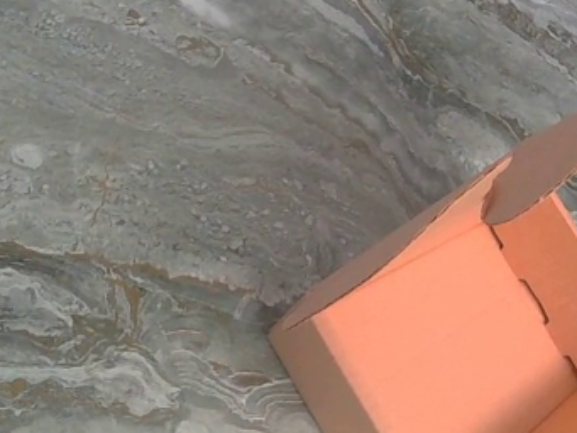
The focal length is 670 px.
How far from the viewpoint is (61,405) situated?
21.9 centimetres

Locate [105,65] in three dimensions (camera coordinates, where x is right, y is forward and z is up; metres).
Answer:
(-0.073, 0.283, 0.061)

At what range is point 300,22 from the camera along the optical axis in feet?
1.13

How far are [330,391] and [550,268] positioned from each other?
150 millimetres

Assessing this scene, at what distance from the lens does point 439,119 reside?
0.36m

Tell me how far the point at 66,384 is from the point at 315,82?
0.18m

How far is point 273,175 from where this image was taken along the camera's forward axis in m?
0.30

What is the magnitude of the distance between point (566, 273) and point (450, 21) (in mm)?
175

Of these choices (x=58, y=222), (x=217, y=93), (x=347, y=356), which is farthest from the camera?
(x=217, y=93)

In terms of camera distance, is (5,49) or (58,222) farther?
(5,49)

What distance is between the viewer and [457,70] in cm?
38.9

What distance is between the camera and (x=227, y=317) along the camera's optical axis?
0.26m

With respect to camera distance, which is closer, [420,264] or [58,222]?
[58,222]

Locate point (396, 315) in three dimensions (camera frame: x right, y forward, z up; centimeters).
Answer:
(4.9, 29.2, -4.4)

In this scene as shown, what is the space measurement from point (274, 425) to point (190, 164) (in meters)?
0.11

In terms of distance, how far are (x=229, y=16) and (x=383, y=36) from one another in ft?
0.30

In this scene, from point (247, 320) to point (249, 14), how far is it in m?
0.15

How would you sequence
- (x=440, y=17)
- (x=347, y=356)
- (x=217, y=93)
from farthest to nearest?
(x=440, y=17) → (x=217, y=93) → (x=347, y=356)

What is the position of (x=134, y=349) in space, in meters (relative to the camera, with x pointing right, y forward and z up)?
(-0.054, 0.237, -0.047)

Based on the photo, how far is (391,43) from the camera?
1.221 feet

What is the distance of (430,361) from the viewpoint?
28.9cm

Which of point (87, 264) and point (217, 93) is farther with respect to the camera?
point (217, 93)

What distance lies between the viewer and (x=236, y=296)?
0.26 m
